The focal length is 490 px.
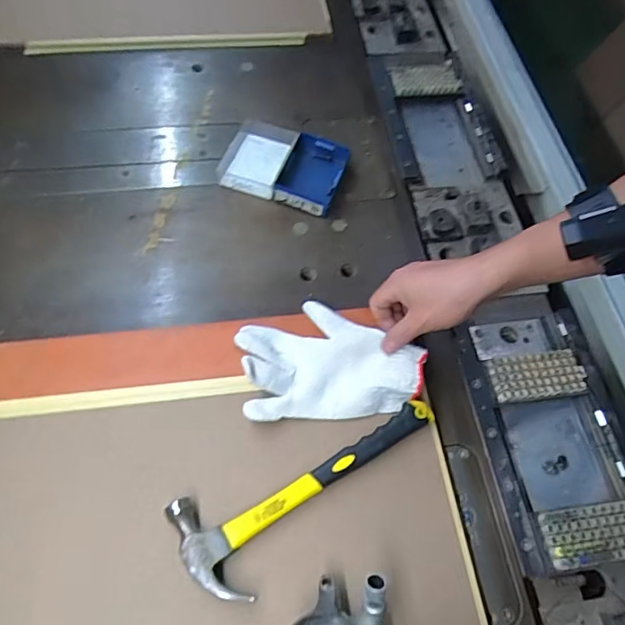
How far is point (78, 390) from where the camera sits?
1.687 feet

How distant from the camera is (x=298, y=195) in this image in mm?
637

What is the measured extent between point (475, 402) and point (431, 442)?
0.226ft

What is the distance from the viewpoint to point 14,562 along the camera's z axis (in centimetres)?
46.3

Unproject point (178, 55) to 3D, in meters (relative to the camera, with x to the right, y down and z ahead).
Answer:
(-0.222, -0.425, 0.801)

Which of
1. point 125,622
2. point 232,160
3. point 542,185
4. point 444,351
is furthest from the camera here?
point 542,185

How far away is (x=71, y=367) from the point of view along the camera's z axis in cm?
52.5

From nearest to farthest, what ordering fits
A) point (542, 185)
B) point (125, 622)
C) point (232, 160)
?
point (125, 622) → point (232, 160) → point (542, 185)

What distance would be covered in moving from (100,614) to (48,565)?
0.069 meters

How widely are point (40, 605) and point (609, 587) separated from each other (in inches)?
21.50

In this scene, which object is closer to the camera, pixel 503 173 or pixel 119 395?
pixel 119 395

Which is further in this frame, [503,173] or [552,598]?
[503,173]

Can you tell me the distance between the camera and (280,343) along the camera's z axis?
0.542m

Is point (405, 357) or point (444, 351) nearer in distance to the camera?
point (405, 357)

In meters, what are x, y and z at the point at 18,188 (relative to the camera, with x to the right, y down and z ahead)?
(-0.393, -0.166, 0.651)

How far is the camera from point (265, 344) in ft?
1.742

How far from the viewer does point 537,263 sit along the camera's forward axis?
436 millimetres

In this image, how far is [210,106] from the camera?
2.440 ft

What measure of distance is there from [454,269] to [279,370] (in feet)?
0.669

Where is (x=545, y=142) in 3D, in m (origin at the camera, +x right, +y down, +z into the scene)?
(0.377, -0.274, 0.787)

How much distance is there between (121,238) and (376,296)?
34.0cm

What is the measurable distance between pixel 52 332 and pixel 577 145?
1859mm

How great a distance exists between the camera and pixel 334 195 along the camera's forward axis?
0.657 metres
